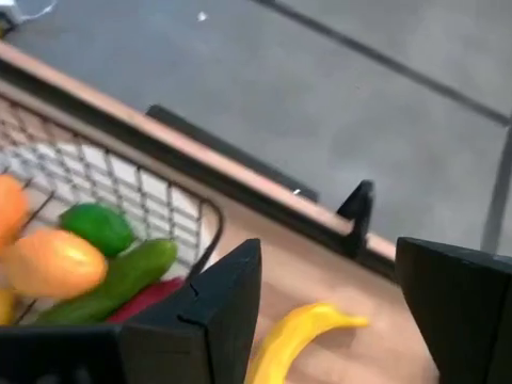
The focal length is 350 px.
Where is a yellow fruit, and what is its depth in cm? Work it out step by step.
Position in the image: (53, 265)
Endpoints: (53, 229), (53, 298)
Size in the image = 298 − 229 = 69 px
Actual size ≈ 6.0 cm
Distance = focal length × actual size ÷ size in the image = 350 × 6.0 ÷ 69 = 30.4 cm
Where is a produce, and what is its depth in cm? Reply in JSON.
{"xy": [137, 270], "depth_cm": 32.2}
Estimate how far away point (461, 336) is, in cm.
7.2
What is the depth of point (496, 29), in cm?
209.8
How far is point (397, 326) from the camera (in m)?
0.390
